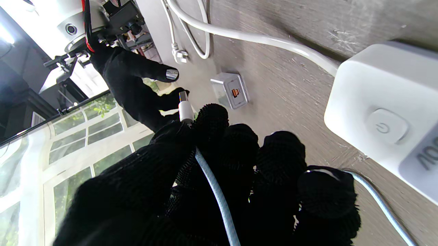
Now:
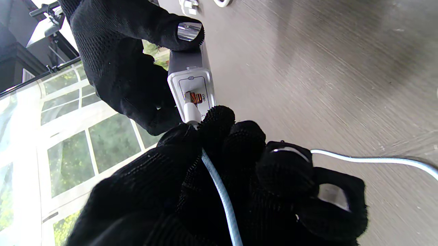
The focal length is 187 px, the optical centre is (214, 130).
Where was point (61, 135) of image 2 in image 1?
[67, 173]
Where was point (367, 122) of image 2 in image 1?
[313, 143]
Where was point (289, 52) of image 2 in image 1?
[254, 92]
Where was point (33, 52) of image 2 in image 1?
[44, 97]
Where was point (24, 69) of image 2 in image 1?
[34, 113]
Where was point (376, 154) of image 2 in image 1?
hidden
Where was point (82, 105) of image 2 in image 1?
[89, 143]
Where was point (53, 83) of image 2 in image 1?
[62, 124]
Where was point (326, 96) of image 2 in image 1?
[284, 125]
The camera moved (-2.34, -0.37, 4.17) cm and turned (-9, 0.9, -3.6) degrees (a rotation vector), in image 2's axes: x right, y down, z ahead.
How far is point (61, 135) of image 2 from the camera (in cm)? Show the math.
Same point in image 1: (67, 173)
Lens distortion: small
Without the rotation = (67, 173) rotated by (9, -0.9, 3.6) degrees = (64, 134)
Parallax in x = 64 - 61 = 3 px, too small to triangulate
Depth by eye: about 63.9 cm
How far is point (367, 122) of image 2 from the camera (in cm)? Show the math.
Same point in image 1: (313, 143)
Lens distortion: small
Without the rotation = (313, 143) rotated by (9, -0.9, 3.6) degrees = (309, 120)
Parallax in x = 309 - 367 = -58 px
Pixels from centre = 309 - 214 = 95 px
Depth = (focal length * move right - pixels from centre * move ahead) / parallax = (187 * (-2.34) - 95 * 4.17) / (-58) = (-437.58 - 396.15) / (-58) = -833.73 / (-58) = 14.4 cm
